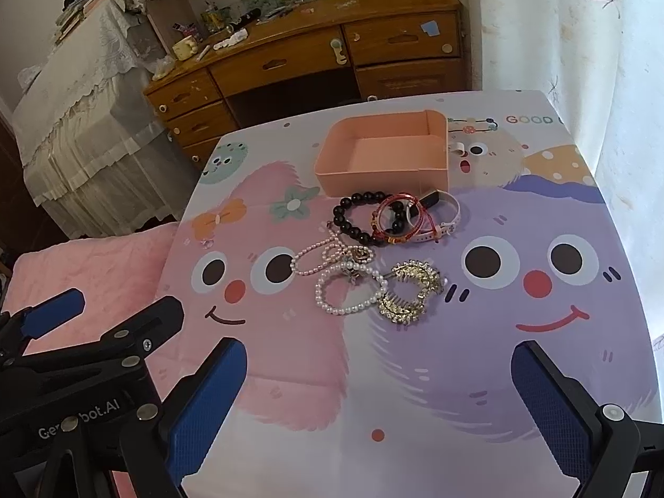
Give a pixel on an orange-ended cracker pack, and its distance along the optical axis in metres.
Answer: not found
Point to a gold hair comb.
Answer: (402, 310)
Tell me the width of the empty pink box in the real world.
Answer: 0.187 m
